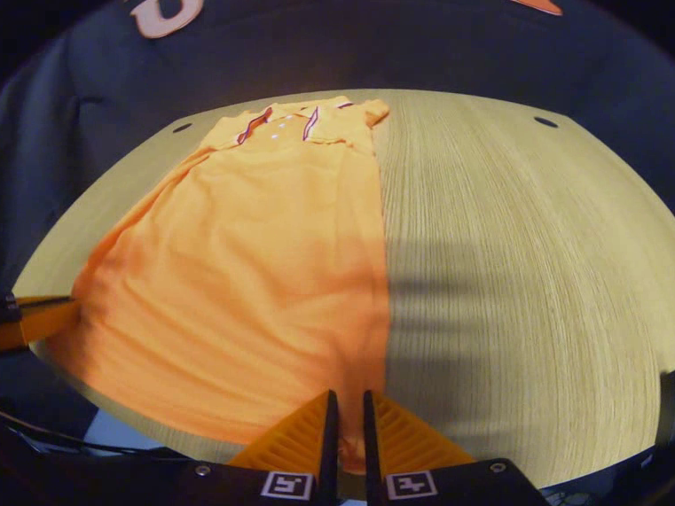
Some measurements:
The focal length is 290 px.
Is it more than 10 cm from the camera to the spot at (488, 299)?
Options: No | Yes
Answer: Yes
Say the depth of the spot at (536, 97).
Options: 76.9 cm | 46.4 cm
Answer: 46.4 cm
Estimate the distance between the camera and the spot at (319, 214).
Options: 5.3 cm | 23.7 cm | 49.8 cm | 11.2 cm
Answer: 23.7 cm
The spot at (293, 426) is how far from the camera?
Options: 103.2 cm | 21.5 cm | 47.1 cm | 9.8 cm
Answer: 9.8 cm
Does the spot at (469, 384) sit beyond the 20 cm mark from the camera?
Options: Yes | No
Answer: No
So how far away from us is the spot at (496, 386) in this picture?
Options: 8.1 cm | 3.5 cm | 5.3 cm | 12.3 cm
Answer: 12.3 cm
